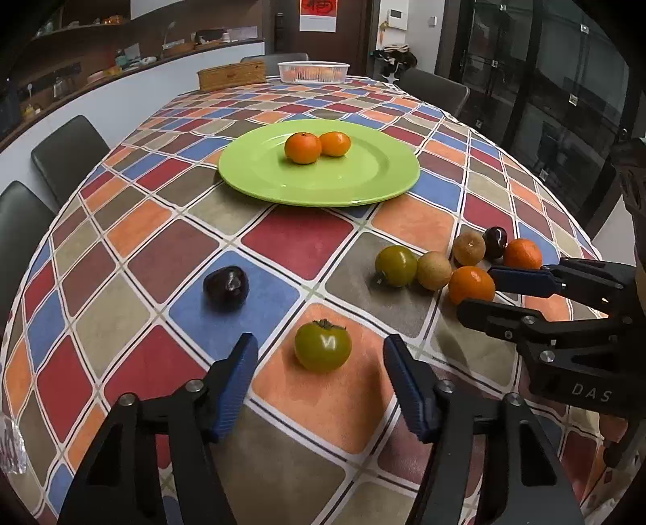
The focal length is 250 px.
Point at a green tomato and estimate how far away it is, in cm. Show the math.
Location: (324, 345)
Edges: (295, 346), (351, 346)
Apparent size = 351 - 295 = 56 px
True size ≈ 2.7 cm
Distance = focal length * true size / apparent size = 250 * 2.7 / 56 = 12.1 cm
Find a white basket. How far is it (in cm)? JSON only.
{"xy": [292, 72], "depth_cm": 64.2}
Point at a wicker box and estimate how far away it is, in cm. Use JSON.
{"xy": [243, 73], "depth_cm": 64.5}
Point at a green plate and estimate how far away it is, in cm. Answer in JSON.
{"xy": [380, 166], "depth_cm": 25.3}
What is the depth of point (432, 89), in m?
0.577
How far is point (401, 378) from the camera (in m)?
0.089
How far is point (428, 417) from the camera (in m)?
0.064
